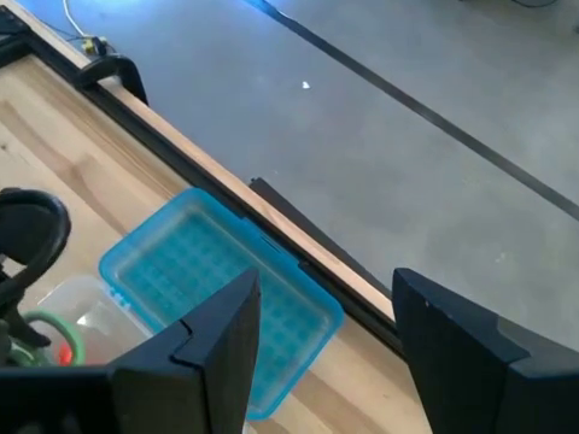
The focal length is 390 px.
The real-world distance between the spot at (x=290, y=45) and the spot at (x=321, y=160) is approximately 2 feet.
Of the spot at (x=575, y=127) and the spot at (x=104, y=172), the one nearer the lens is the spot at (x=104, y=172).
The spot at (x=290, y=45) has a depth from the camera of 6 feet.
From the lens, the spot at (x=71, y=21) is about 6 feet away.
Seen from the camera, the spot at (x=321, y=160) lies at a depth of 5 feet.
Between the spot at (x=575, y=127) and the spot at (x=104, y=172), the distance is 7 feet.
